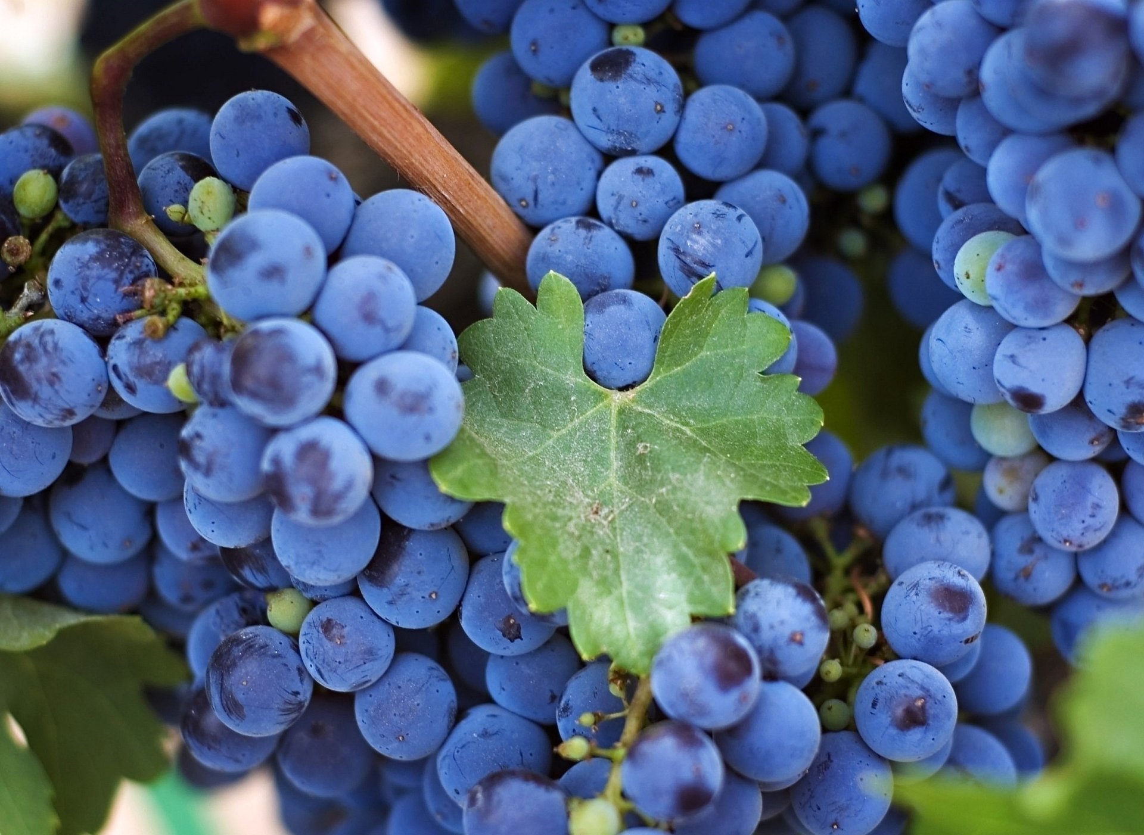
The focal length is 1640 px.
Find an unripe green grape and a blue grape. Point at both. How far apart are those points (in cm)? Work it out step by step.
Unripe green grape: pixel (977, 264), depth ~ 21.5 cm
Blue grape: pixel (267, 265), depth ~ 19.4 cm
Gap in the image plane ~ 8.9 cm
Depth gap = 21.5 - 19.4 = 2.1 cm
Distance = sqrt(gap in the image plane**2 + depth gap**2) = sqrt(8.9**2 + 2.1**2) = 9.1 cm
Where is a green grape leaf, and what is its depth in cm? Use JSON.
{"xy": [627, 459], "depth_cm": 21.7}
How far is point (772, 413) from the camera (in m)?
0.22
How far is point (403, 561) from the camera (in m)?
0.21
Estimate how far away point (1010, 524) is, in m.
0.24
